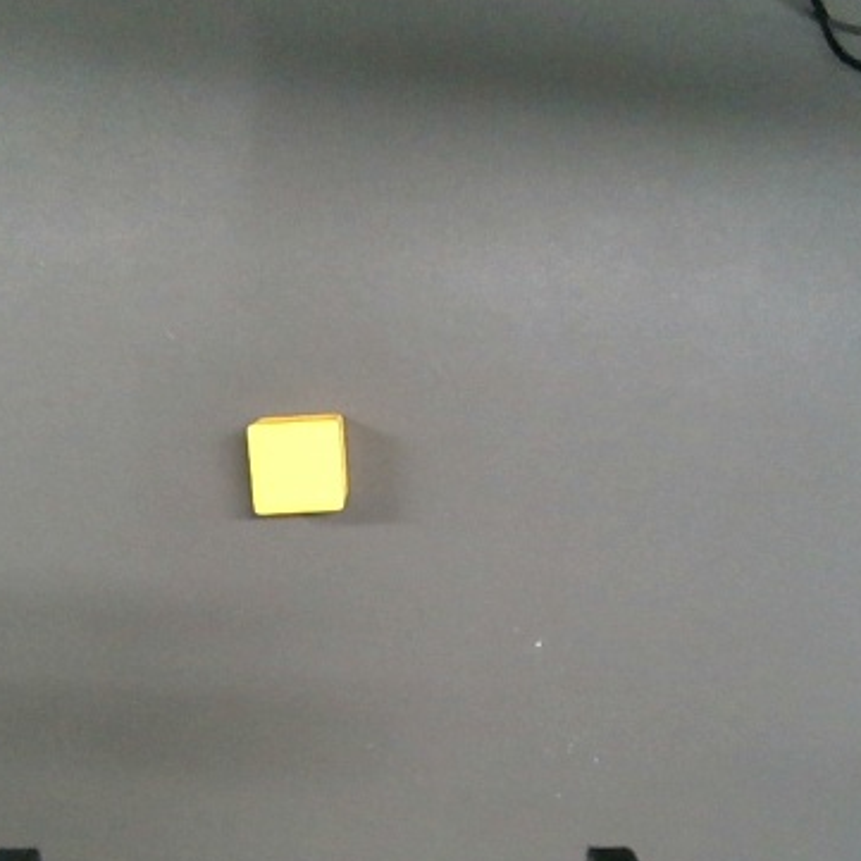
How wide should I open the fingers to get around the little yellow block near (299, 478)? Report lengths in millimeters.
50 millimeters
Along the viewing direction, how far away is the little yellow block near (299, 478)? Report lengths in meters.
0.494 meters
